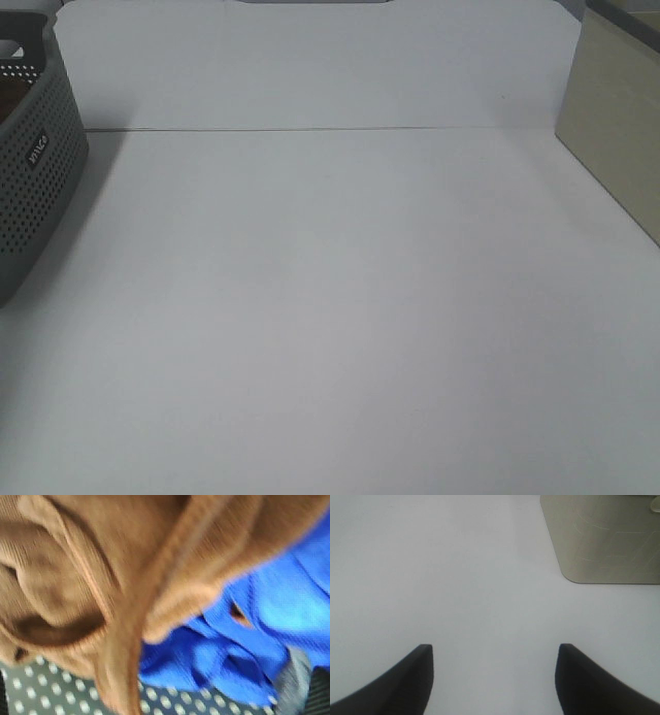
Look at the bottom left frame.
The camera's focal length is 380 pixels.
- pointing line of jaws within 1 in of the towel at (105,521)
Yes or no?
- no
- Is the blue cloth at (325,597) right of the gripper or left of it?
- right
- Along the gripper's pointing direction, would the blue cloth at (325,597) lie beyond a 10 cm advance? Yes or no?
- no
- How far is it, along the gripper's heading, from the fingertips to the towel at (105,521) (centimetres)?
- 7.6 cm
